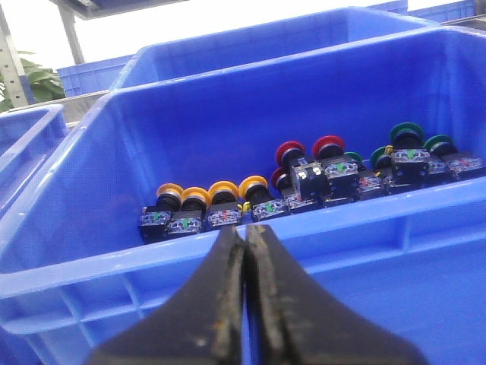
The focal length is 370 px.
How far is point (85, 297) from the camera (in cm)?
18.3
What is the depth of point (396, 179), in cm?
41.2
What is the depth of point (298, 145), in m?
0.456
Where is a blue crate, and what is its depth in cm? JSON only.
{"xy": [179, 58], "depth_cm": 75.0}
